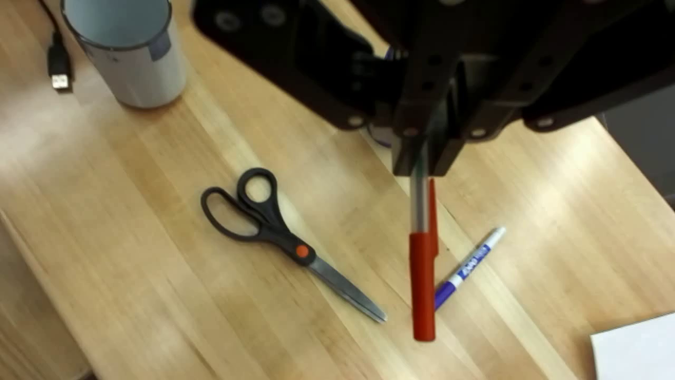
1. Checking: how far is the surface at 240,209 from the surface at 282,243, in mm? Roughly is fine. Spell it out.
fifty-one millimetres
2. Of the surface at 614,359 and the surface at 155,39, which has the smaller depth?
the surface at 155,39
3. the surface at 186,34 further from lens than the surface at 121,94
yes
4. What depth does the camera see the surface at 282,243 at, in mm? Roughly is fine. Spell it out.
three hundred forty millimetres
